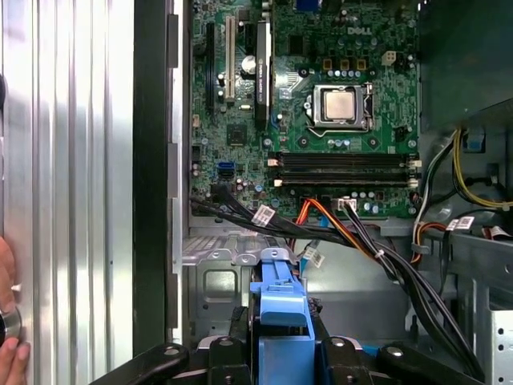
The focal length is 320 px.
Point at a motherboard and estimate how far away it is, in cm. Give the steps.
Pixel: (305, 112)
Edge pixels: (191, 109), (417, 109)
Size in the image = 417 − 191 = 226 px
Actual size ≈ 24.3 cm
Distance from the camera = focal length × actual size ÷ size in the image = 320 × 24.3 ÷ 226 = 34.4 cm
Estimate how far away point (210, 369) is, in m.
0.09
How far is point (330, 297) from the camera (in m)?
0.36
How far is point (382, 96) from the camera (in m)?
0.34
